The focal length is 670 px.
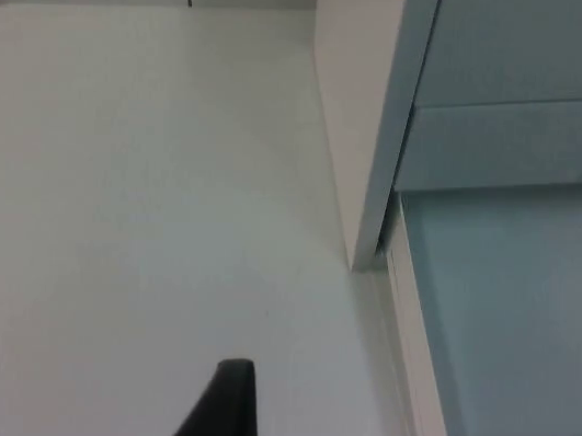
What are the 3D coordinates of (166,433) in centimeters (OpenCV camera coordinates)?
(-8.0, 13.8, 43.0)

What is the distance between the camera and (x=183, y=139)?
0.58m

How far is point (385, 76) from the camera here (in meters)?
0.35

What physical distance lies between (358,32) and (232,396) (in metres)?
0.35

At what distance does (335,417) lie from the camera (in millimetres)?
440

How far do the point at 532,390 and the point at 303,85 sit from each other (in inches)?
13.09

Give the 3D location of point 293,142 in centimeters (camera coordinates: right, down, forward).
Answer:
(0.2, -6.6, 58.7)

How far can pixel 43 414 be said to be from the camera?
434 millimetres

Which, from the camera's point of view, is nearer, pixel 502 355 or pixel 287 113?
pixel 502 355

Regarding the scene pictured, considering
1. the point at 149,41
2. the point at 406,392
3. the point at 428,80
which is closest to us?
the point at 428,80

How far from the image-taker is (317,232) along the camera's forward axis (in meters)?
0.53

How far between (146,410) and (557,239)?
1.039 ft

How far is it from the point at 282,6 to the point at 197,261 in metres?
0.32

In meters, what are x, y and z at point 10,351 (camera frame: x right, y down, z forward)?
(-0.192, 0.091, 0.459)

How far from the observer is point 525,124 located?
0.39 meters

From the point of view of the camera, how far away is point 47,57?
2.108 feet

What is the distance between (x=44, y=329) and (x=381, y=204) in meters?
0.25

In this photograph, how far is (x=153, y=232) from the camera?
0.52 metres

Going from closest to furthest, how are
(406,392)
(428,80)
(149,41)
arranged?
1. (428,80)
2. (406,392)
3. (149,41)

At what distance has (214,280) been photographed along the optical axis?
49.9 centimetres

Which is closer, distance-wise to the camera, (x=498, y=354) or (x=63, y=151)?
(x=498, y=354)

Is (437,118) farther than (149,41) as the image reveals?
No

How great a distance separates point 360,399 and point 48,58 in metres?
0.43
